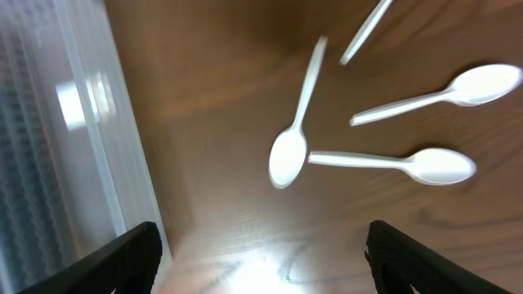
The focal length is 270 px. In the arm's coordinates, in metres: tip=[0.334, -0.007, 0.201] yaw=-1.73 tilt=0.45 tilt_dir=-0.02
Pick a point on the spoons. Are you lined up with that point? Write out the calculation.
Spoons: pixel (294, 131)
Going straight down, the gripper lands at: (271, 179)
Error right in the picture ≈ 0.026 m
Error up in the picture ≈ 0.055 m
Picture right, in the arm's axes = (cos(yaw), sin(yaw)) = (cos(-1.73), sin(-1.73)) = (-0.159, -0.987)
Picture up, in the arm's axes = (-sin(yaw), cos(yaw)) = (0.987, -0.159)
Move = error right × picture right + error up × picture up = 0.026 × (-0.159, -0.987) + 0.055 × (0.987, -0.159) = (0.050, -0.034) m
Goal = tip + move = (0.334, -0.007) + (0.050, -0.034) = (0.384, -0.041) m
Length of the move = √(0.050² + (-0.034)²) = 0.060 m
Lined up (within 0.02 m)? 0.060 ≥ 0.02, so no
